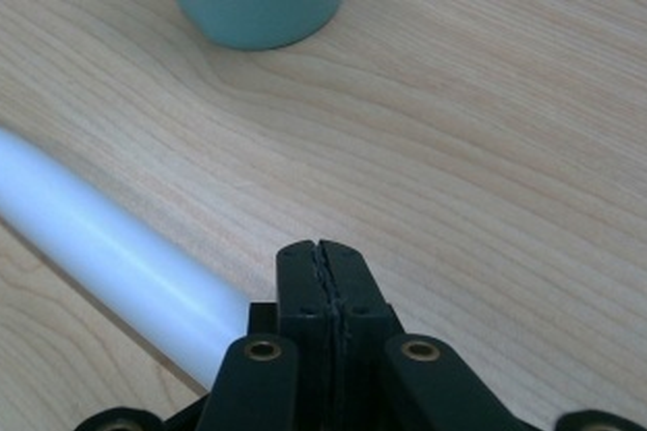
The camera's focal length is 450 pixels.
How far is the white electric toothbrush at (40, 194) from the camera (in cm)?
14.4
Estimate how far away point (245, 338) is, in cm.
7.5
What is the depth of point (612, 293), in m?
0.13
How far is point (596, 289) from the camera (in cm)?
12.9
